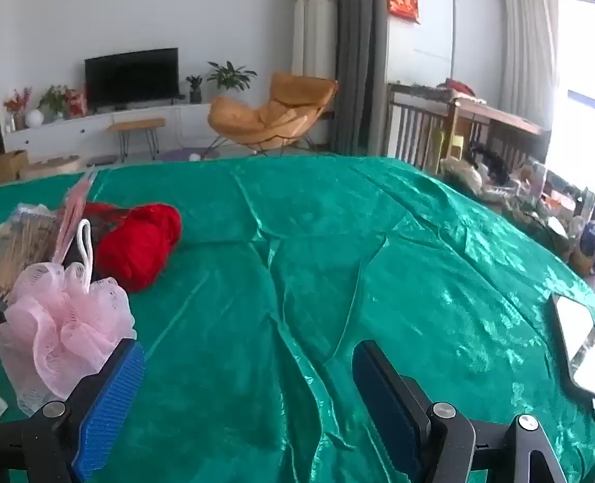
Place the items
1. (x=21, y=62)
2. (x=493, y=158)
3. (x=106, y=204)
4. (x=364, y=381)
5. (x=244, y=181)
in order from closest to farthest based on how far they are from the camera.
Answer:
(x=364, y=381), (x=106, y=204), (x=244, y=181), (x=493, y=158), (x=21, y=62)

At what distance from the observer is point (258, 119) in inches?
89.18

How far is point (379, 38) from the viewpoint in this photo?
211.0 cm

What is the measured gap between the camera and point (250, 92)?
2.790 meters

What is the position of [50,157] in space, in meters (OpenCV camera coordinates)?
(-2.249, -0.837, 2.295)

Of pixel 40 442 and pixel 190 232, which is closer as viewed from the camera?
pixel 40 442

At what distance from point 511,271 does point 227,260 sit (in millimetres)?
353

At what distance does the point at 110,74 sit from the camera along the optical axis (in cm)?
229.3

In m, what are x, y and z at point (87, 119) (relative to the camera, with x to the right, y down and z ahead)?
(-1.803, -1.130, 2.290)

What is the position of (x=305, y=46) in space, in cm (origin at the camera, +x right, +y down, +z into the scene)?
(12.9, -171.8, 250.0)

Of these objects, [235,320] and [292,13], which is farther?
[292,13]

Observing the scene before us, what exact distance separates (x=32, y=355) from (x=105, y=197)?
0.378 m

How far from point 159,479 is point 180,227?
24.4 cm

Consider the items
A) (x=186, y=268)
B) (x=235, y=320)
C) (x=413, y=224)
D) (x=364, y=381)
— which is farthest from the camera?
(x=413, y=224)

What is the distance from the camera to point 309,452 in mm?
157

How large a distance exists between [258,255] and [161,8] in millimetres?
3021

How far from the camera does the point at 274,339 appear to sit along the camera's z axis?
0.238 m

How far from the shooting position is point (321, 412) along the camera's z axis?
18.2 centimetres

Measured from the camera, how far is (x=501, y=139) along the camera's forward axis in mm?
2609

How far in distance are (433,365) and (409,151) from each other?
2345mm

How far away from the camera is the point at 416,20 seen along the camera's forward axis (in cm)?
199.8

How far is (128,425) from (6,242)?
228mm
